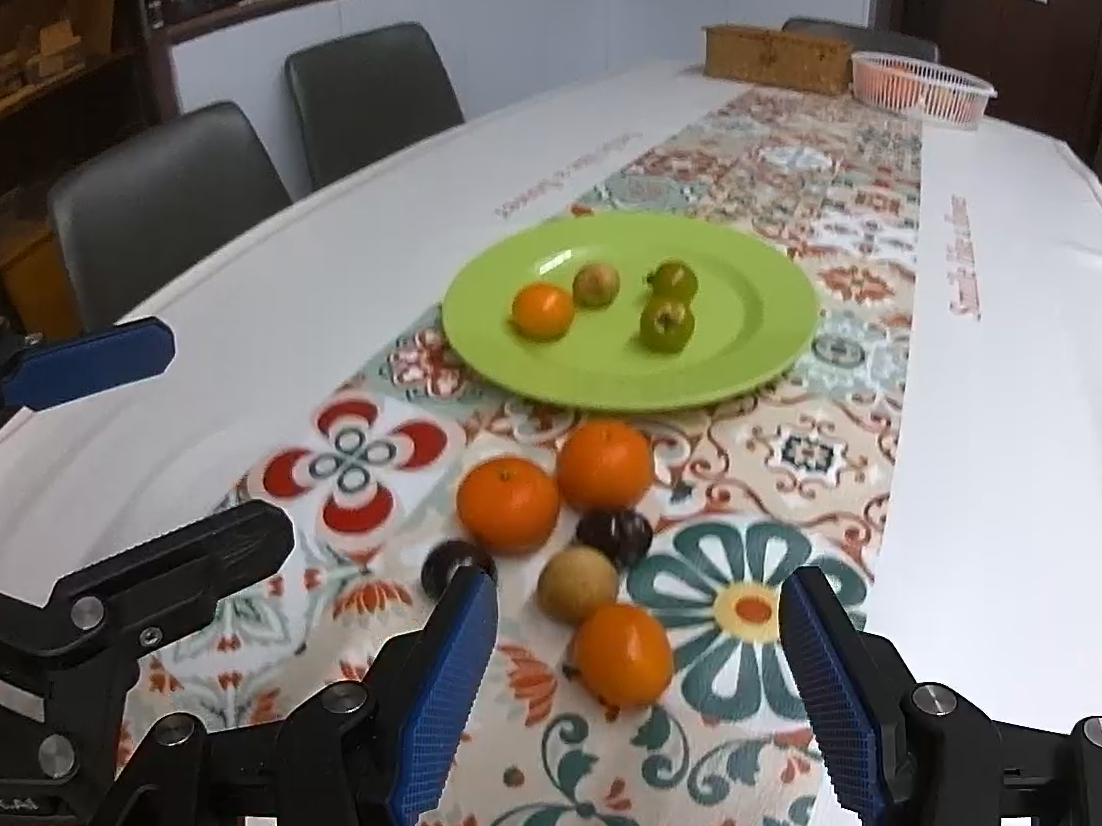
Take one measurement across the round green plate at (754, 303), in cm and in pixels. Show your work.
Real size ≈ 21.2 cm
Opposite edges: (443, 312), (817, 312)
Size in pixels = 817 - 443 = 374 px
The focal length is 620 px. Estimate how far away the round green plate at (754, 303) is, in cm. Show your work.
Depth = focal length · real size / size in pixels = 620 · 21.2 / 374 = 35.1 cm
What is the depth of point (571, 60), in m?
1.697
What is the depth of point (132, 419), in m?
0.298
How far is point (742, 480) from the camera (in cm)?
26.8
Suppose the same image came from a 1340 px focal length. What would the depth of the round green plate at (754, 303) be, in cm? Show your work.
Depth = focal length · real size / size in pixels = 1340 · 21.2 / 374 = 76.0 cm
